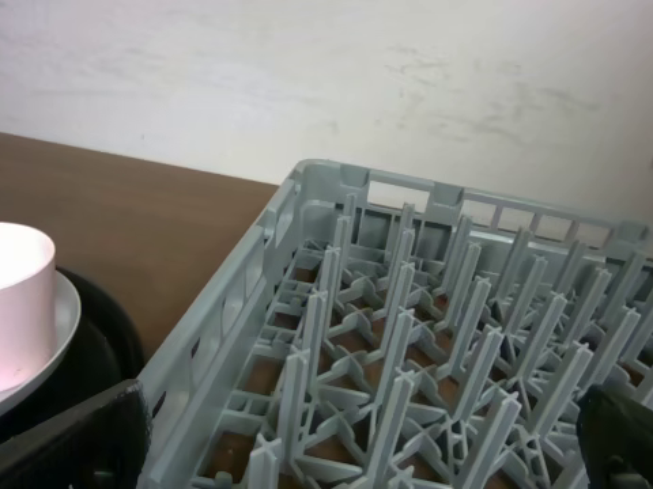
(1) I'd like the distance from the camera to the surface at (611, 268). In centimetres, please. Reply in plain English.
Solution: Roughly 44 cm from the viewpoint.
(2) what's the real distance the surface at (619, 329) to the surface at (219, 209)
In centimetres, please. Reply in plain English.
Solution: Somewhere around 43 cm.
(3) Judge whether the surface at (619, 329) lies more than 50 cm away from the camera.
Solution: no
